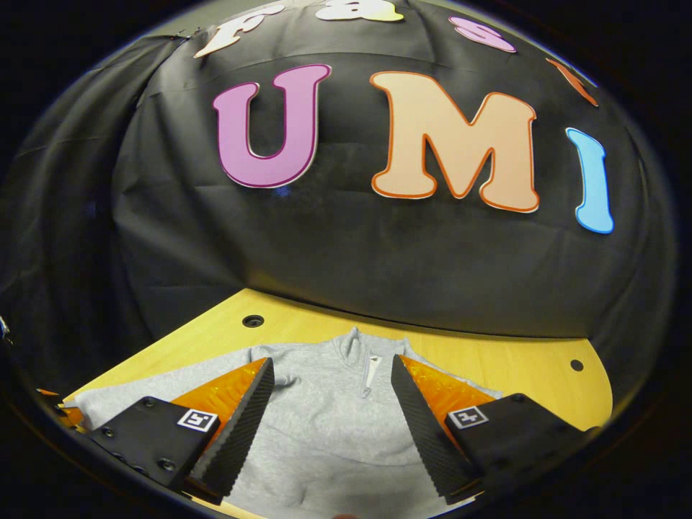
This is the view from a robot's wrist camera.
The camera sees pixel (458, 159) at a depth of 38 cm.
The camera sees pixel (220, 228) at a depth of 55 cm.
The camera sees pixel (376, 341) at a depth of 49 cm.
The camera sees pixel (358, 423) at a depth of 27 cm.
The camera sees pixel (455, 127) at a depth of 35 cm.
